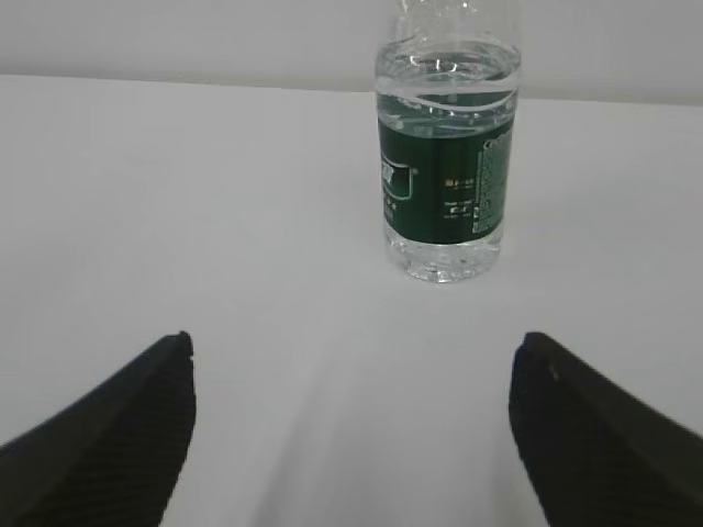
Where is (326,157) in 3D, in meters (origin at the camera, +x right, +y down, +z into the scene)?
(-0.019, -0.061, 0.379)

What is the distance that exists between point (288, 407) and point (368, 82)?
1.144 feet

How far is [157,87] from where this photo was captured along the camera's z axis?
20.09 inches

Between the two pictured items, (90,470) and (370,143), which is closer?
(90,470)

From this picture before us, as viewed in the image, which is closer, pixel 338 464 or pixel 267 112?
pixel 338 464

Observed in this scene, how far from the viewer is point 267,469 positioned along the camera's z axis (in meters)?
0.194

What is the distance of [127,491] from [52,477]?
0.024 m

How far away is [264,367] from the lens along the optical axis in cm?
23.2

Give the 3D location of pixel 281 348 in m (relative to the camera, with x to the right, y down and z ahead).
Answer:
(-0.032, 0.046, 0.240)

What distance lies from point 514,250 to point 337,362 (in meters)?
0.115

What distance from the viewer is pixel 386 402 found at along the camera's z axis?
0.213 metres

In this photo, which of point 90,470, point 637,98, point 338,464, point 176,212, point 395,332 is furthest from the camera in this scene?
point 637,98

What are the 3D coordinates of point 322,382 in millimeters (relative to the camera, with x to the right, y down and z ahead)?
(-13, 57, 223)

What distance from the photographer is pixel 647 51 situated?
0.411 meters

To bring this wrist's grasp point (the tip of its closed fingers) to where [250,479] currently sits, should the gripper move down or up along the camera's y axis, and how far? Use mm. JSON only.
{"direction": "down", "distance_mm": 58}

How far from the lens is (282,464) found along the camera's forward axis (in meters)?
0.195

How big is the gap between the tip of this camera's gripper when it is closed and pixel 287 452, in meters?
0.095

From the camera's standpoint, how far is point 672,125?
14.92 inches

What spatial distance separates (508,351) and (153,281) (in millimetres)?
181

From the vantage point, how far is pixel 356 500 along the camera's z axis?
18.2 centimetres

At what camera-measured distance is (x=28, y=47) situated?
566 millimetres

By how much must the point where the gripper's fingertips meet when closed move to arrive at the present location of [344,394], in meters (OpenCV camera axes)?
(-0.003, 0.035, 0.096)

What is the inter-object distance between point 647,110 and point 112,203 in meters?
0.384

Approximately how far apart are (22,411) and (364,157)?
0.245 m

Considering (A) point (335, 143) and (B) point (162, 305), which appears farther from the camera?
(A) point (335, 143)

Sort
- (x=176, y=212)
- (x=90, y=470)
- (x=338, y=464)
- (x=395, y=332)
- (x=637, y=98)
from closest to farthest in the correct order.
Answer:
1. (x=90, y=470)
2. (x=338, y=464)
3. (x=395, y=332)
4. (x=176, y=212)
5. (x=637, y=98)

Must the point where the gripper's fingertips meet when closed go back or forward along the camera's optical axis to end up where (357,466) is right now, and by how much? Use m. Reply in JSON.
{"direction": "forward", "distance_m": 0.071}
